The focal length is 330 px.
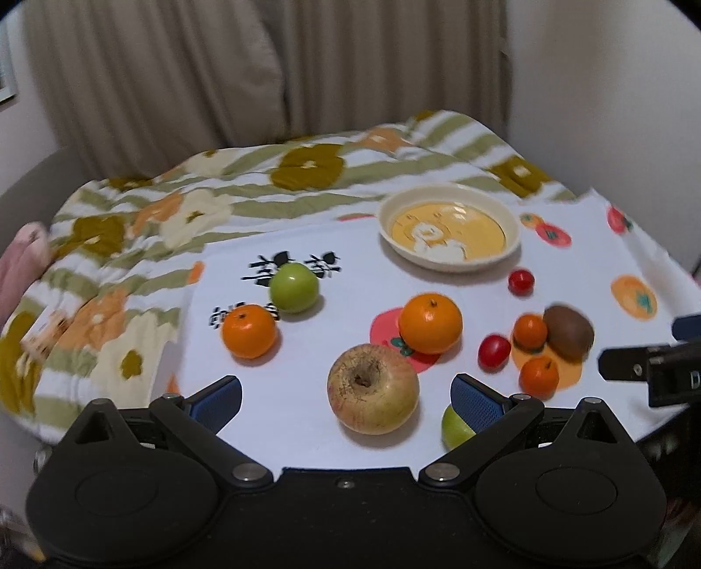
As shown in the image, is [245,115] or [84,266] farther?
[245,115]

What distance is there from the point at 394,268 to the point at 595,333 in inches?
10.37

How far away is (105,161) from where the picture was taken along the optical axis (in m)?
1.20

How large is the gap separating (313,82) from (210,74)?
0.44 metres

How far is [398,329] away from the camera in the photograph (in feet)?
1.11

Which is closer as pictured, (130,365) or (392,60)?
(130,365)

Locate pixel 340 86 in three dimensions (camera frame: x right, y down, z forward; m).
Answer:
(-0.022, -0.940, 1.188)

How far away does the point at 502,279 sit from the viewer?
370mm

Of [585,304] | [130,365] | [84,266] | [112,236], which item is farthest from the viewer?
[112,236]

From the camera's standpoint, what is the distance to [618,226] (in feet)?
1.31

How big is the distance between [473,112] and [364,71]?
0.57 meters

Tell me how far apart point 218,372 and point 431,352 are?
0.22 metres

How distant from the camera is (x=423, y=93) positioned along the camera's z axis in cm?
124.0

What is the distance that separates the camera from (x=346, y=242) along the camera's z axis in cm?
45.2

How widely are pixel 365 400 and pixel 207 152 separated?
138.3 cm

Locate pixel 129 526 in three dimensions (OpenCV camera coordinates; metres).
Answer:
(-0.038, 0.039, 0.037)

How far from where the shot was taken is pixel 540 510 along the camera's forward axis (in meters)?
0.04

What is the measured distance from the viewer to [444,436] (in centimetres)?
23.0

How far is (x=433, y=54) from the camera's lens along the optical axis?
1095mm

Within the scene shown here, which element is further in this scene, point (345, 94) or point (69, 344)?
point (345, 94)

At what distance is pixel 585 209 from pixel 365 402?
0.54m

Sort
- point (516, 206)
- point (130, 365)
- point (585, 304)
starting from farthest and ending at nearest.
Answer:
point (130, 365) → point (516, 206) → point (585, 304)

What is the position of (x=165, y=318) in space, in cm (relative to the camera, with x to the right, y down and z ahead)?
(-41.5, 3.3, 67.1)
